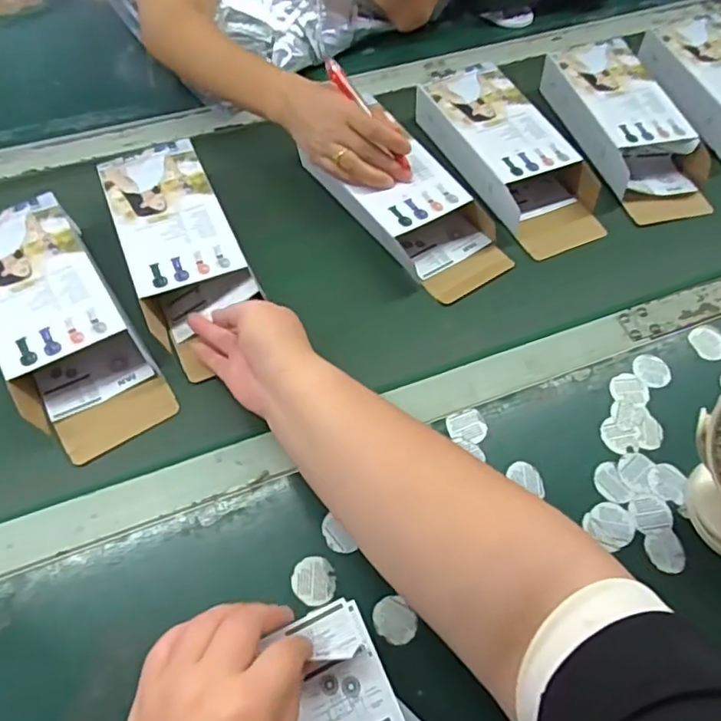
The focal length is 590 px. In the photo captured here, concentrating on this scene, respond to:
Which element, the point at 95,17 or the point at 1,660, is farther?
the point at 95,17

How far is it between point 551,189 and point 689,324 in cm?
20.3

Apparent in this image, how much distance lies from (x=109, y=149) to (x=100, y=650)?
20.44 inches

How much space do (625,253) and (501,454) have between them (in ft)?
0.864

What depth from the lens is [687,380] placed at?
51.3 cm

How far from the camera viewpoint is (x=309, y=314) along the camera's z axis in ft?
1.858

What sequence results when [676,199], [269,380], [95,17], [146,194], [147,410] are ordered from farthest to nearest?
[95,17]
[676,199]
[146,194]
[147,410]
[269,380]

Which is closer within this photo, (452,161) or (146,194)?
(146,194)

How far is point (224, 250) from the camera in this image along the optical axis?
0.529 metres

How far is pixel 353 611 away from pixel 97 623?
0.597 ft

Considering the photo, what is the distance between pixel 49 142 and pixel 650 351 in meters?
0.669

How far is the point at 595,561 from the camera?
1.042 ft

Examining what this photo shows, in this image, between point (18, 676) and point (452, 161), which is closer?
point (18, 676)

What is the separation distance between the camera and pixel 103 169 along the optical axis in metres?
0.578

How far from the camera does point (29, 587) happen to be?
421mm

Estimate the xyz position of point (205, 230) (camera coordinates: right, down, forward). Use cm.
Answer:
(-14.1, -11.9, 53.5)

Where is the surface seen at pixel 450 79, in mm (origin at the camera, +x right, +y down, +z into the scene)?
(100, -313, 654)

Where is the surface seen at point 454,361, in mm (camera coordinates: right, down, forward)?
(84, 1, 524)

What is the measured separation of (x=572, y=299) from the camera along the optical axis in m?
0.565

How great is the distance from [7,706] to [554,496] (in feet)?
1.352

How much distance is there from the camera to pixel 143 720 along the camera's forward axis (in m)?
0.289

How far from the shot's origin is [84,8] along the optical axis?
0.837 m

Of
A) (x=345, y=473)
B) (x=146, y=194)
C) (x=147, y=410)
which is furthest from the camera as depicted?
(x=146, y=194)
